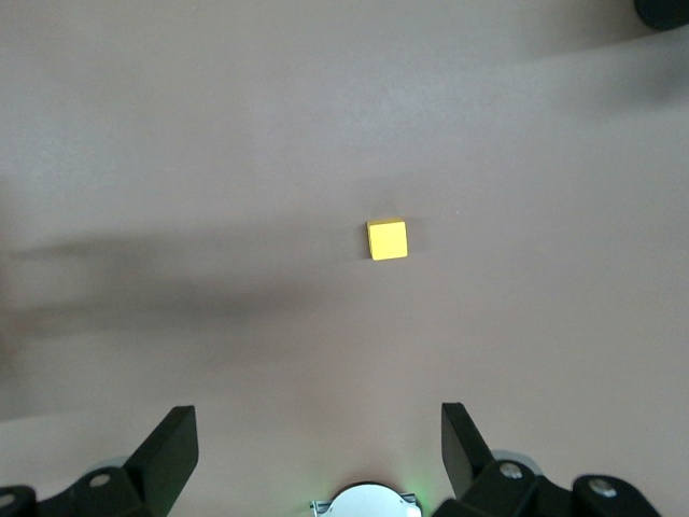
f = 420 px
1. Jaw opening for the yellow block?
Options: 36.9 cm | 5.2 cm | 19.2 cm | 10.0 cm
5.2 cm
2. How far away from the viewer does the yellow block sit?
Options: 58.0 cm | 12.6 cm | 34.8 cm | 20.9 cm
58.0 cm
